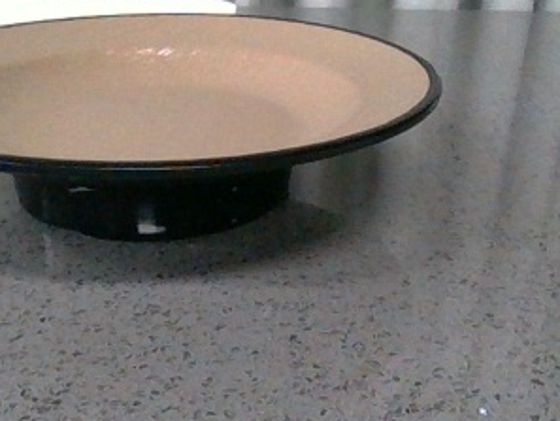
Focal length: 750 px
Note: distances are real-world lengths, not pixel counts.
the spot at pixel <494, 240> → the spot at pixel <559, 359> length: 7.7 cm
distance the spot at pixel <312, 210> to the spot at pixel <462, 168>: 8.5 cm
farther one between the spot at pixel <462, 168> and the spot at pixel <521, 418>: the spot at pixel <462, 168>
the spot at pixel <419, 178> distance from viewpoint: 33.6 cm
